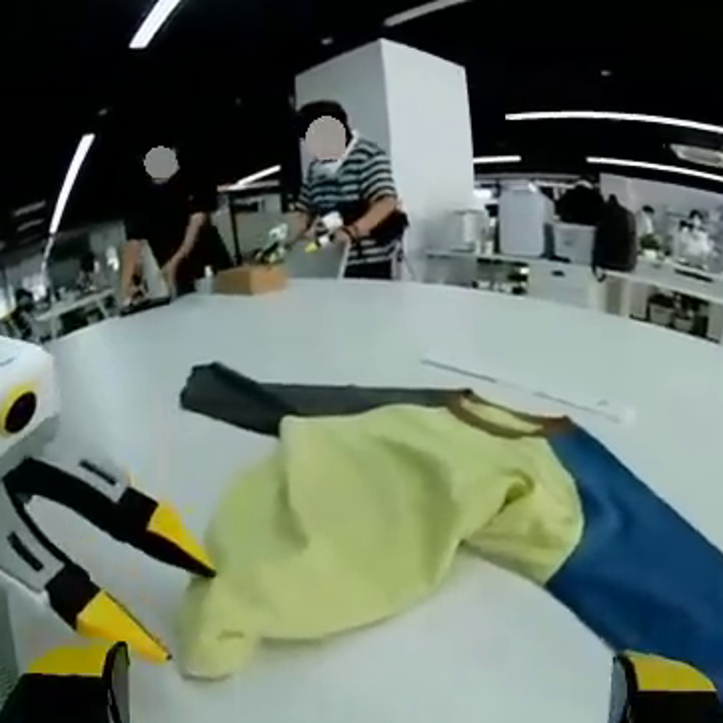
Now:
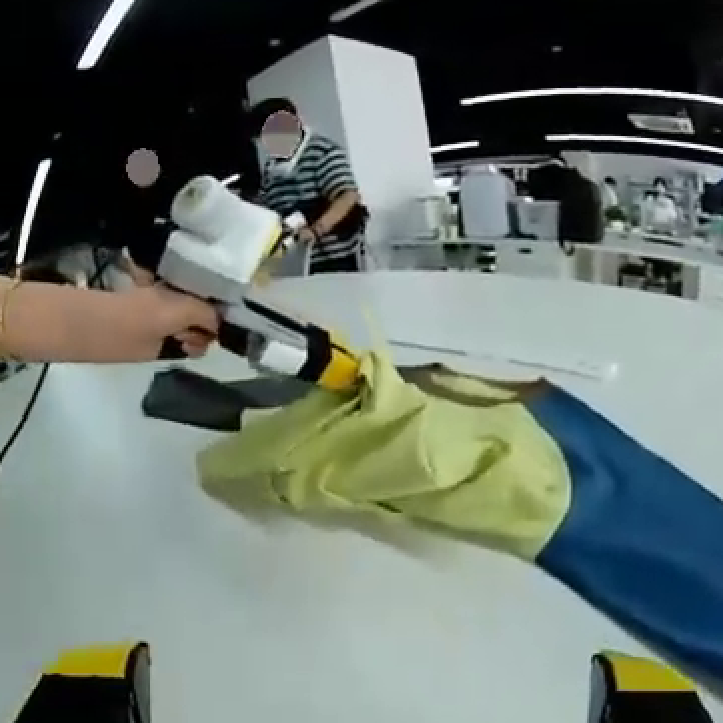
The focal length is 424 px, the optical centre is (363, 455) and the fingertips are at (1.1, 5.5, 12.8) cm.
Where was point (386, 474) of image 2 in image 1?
[416, 495]
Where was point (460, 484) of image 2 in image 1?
[484, 512]
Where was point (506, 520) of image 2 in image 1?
[523, 546]
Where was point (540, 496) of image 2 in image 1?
[555, 527]
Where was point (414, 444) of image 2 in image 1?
[444, 469]
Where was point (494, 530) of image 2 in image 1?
[511, 554]
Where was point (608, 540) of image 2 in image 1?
[612, 573]
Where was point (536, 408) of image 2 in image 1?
[557, 444]
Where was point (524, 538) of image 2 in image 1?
[537, 563]
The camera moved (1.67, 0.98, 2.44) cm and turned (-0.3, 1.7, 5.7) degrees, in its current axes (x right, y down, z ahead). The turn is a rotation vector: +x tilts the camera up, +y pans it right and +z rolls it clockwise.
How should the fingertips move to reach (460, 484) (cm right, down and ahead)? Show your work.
Match in image 1: (484, 512)
Lens distortion: too large to triangulate
Depth by eye ≈ 22.9 cm
Right of the camera ≈ 5.4 cm
Down from the camera ≈ 1.6 cm
From the fingertips = (right, down, depth) - fingertips = (5.4, 1.6, 22.9) - (1.1, 5.5, 12.8) = (4.3, -3.9, 10.1) cm
Would the fingertips close on that exact spot? no
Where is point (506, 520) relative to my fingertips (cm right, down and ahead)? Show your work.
Match in image 1: (523, 546)
Lens distortion: too large to triangulate
Depth by eye ≈ 22.0 cm
Right of the camera ≈ 7.8 cm
Down from the camera ≈ 3.5 cm
From the fingertips = (right, down, depth) - fingertips = (7.8, 3.5, 22.0) - (1.1, 5.5, 12.8) = (6.7, -2.0, 9.2) cm
Would the fingertips close on that exact spot? no
